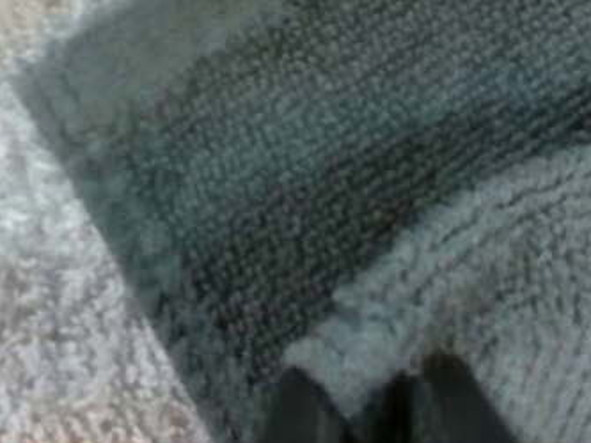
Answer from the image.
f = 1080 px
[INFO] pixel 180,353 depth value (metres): 0.13
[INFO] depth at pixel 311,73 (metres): 0.12
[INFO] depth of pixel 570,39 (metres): 0.12
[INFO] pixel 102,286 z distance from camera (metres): 0.16
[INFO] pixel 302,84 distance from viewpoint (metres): 0.12
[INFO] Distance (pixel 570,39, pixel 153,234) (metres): 0.05
